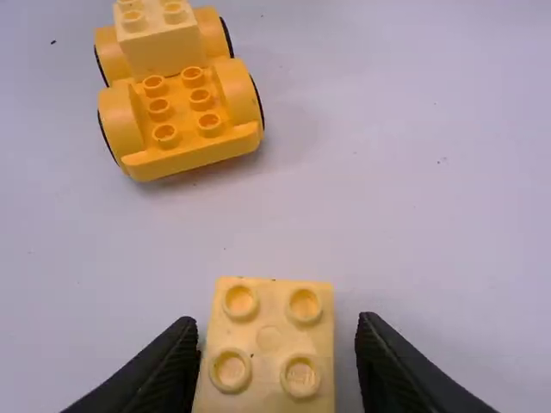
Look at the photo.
Q1. How much farther forward along the gripper's axis is the yellow block located at (195, 118) than the fingertips?
A1. 6.0 cm

Q2. how far is the yellow block located at (195, 118) off the gripper line vertically in the hand cam
A2. up by 4.8 cm

